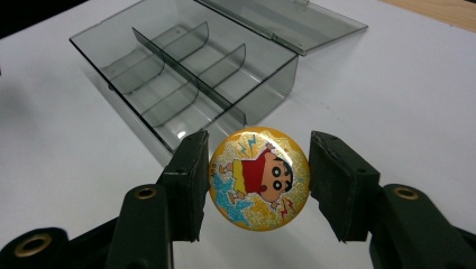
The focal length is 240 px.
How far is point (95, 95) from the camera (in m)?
0.252
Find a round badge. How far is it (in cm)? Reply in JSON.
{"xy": [259, 179], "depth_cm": 8.9}
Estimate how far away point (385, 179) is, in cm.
17.4
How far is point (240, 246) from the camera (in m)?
0.159
